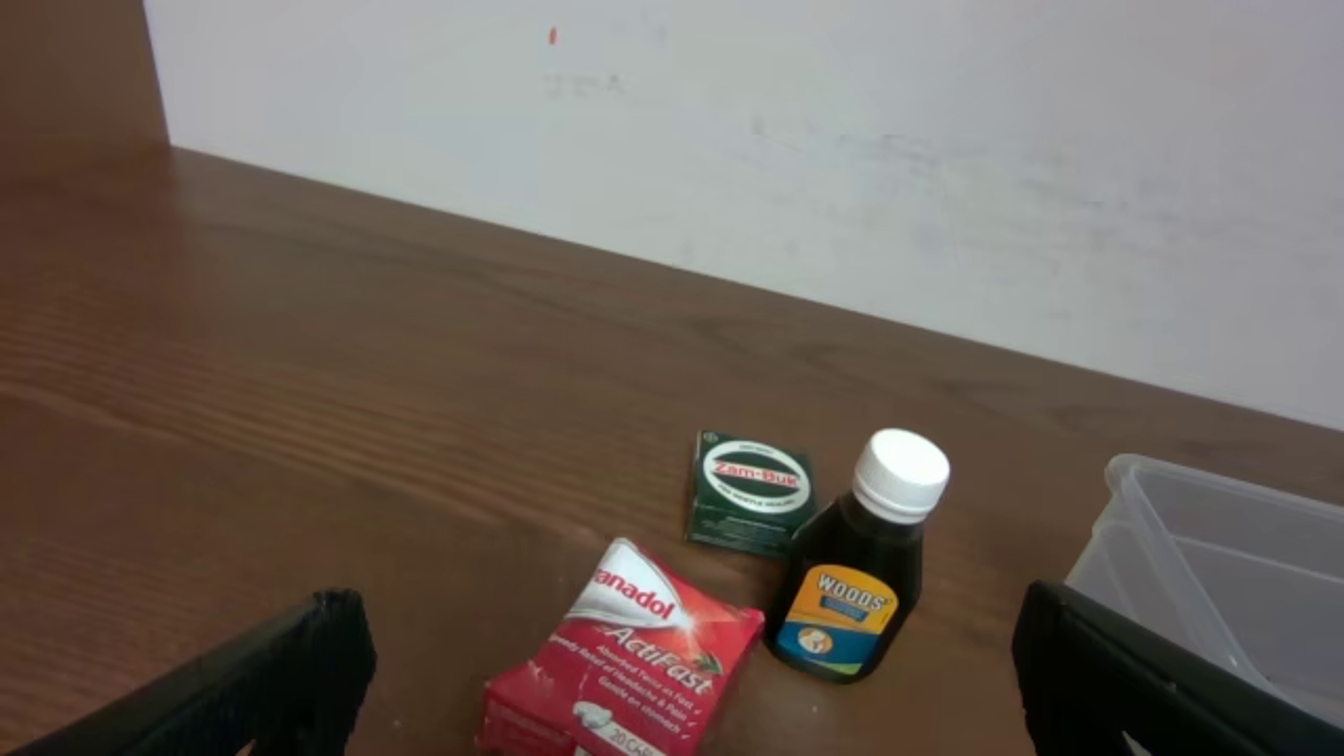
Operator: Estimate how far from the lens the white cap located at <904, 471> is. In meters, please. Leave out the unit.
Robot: 0.232
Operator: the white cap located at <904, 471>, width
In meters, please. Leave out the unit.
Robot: 0.029
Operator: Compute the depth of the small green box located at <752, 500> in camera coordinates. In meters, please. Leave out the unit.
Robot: 0.334
